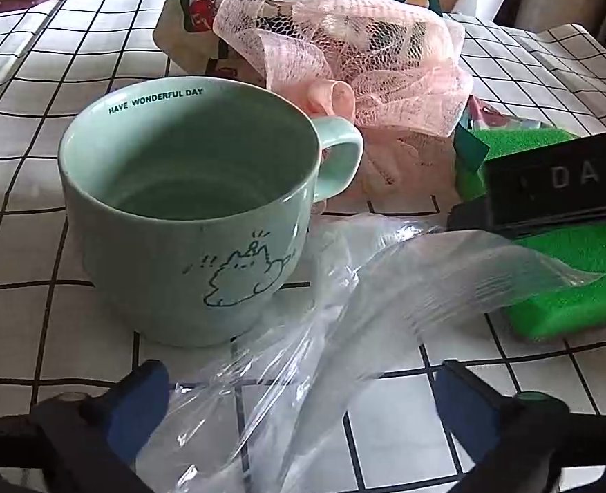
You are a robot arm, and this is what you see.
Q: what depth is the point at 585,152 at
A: 125 millimetres
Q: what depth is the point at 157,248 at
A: 140 millimetres
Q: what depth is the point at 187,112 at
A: 197 millimetres
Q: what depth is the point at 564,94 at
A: 441 millimetres
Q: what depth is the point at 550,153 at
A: 133 millimetres
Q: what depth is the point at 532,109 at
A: 399 millimetres
